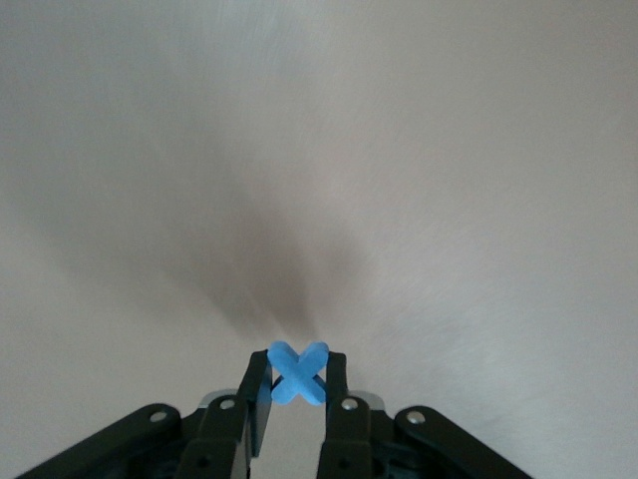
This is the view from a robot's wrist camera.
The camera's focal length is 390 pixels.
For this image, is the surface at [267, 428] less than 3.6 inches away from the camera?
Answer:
No.
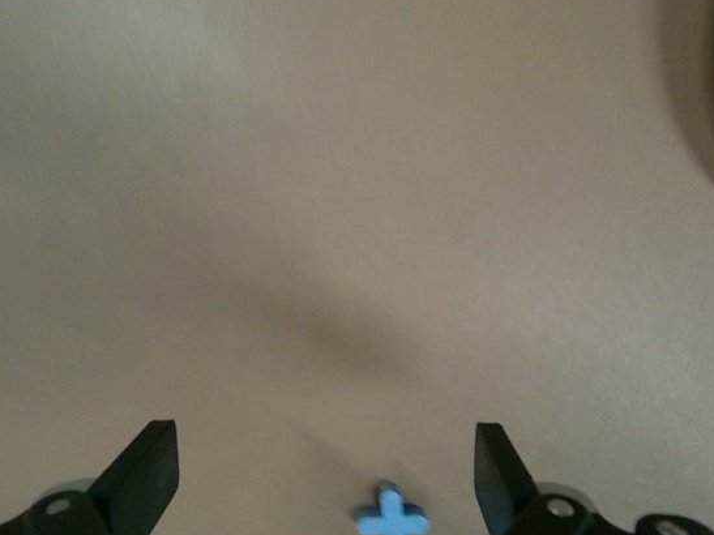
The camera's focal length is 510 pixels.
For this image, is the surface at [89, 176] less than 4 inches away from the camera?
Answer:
No.
